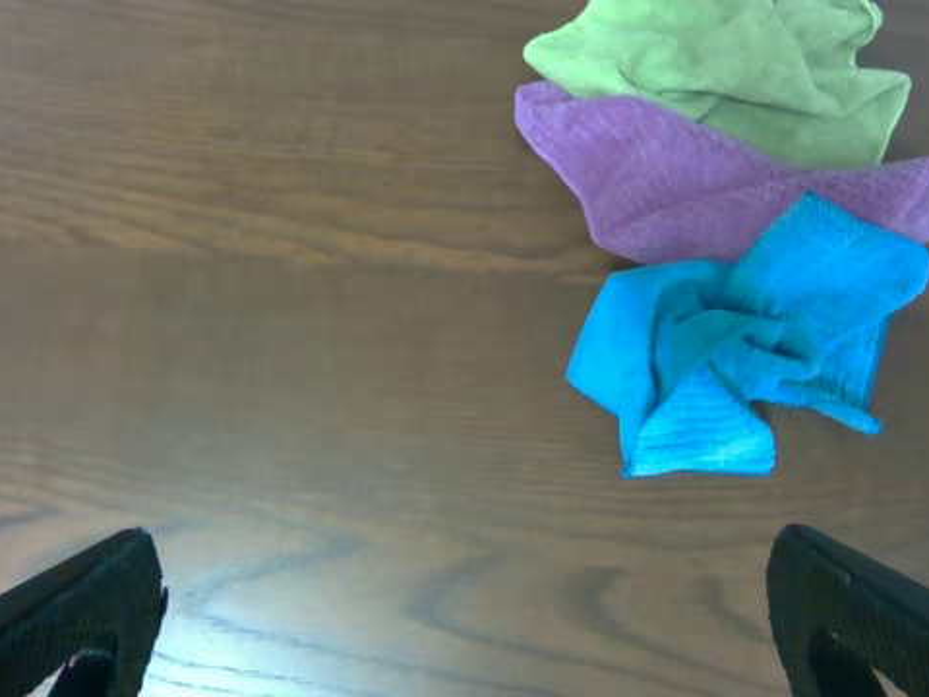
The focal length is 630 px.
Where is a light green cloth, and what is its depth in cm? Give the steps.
Location: (742, 60)
Edges: (554, 83), (908, 83)
Span in pixels = 908 - 554 = 354 px
Actual span: about 23.9 cm
Distance = focal length * actual span / span in pixels = 630 * 23.9 / 354 = 42.5 cm
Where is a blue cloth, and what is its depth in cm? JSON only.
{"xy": [713, 335], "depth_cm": 34.0}
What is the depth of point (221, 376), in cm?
41.4
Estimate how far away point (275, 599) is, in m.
0.378
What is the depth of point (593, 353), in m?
0.391
